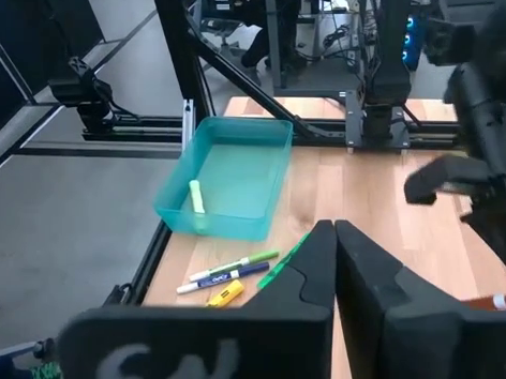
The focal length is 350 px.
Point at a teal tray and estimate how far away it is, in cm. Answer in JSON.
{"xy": [235, 158], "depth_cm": 71.1}
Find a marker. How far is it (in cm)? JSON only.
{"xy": [256, 268], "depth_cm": 51.8}
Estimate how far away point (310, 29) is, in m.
2.823
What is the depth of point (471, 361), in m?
0.036
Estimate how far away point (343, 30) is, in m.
2.659
